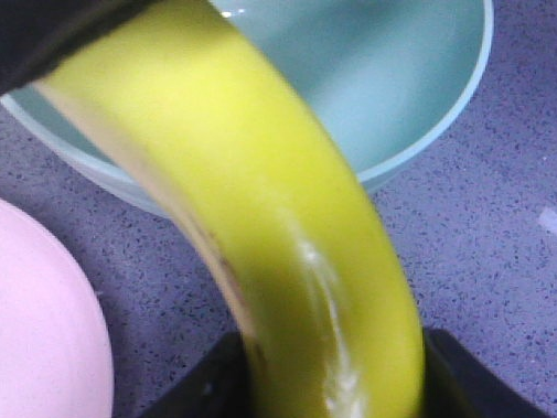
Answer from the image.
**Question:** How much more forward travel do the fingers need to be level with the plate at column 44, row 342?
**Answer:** Roughly 10.0 centimeters

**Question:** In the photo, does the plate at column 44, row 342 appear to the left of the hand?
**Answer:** Yes

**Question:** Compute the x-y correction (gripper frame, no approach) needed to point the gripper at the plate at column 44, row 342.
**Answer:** Left: 11.6 centimeters, down: 4.5 centimeters

